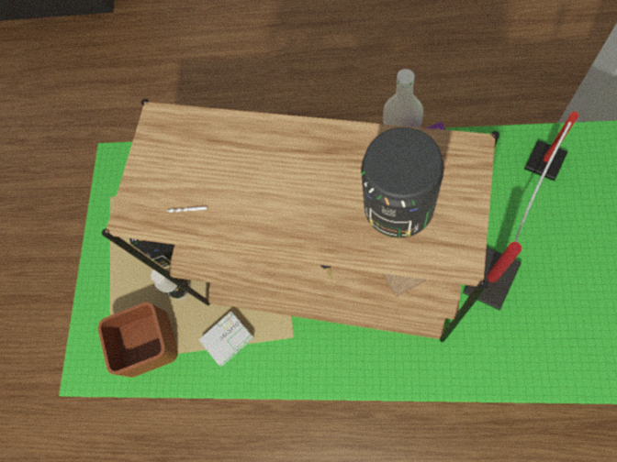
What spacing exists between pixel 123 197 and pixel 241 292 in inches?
18.36

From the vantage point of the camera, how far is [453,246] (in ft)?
2.25

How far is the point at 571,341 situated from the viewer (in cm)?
108.4

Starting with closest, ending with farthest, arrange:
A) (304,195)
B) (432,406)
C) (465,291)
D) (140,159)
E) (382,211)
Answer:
1. (382,211)
2. (304,195)
3. (140,159)
4. (465,291)
5. (432,406)

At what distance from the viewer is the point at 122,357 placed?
1175mm

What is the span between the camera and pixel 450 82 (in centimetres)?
236.8

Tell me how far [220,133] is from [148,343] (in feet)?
1.94

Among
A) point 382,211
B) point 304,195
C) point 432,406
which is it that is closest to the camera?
point 382,211

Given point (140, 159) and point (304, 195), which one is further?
point (140, 159)

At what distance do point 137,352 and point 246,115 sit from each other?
63.6 centimetres

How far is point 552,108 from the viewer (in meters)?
2.27

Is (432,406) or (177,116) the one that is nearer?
(177,116)

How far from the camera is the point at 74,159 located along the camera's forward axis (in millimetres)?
2473

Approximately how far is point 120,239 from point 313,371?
516 millimetres

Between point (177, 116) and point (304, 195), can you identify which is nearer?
point (304, 195)

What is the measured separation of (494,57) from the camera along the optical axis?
2.38 metres

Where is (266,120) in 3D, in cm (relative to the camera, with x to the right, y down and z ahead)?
(-5.8, -15.4, 77.6)

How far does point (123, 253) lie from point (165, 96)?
144.2 cm

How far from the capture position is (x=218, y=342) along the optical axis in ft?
3.73

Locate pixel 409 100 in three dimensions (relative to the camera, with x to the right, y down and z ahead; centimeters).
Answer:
(18.6, -23.9, 102.3)

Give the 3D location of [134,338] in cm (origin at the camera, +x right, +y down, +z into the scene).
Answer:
(-37.0, 22.9, 118.8)

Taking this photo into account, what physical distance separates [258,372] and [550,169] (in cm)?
74.7

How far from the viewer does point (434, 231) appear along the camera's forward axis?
69.6 cm
